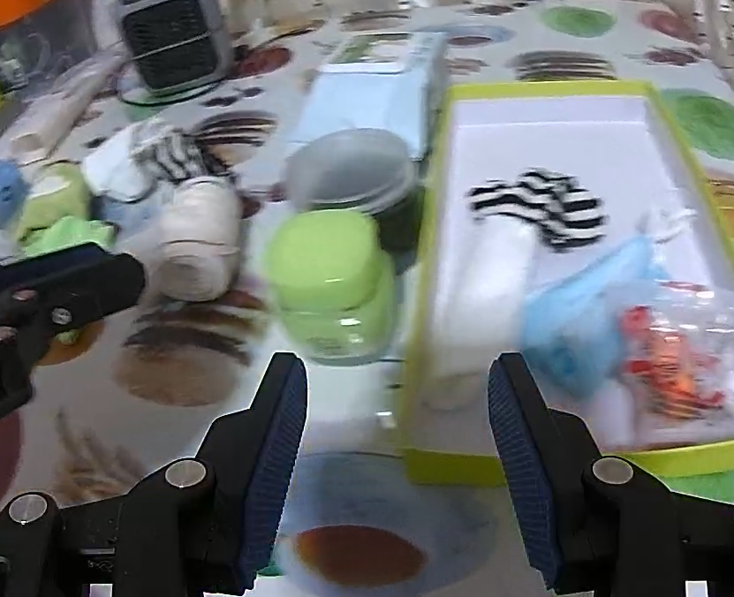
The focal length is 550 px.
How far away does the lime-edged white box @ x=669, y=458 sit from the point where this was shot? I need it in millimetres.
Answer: 167 mm
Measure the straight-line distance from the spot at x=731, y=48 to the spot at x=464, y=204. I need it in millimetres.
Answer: 576 mm
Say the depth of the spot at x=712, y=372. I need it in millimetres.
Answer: 186 mm
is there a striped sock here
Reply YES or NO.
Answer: YES
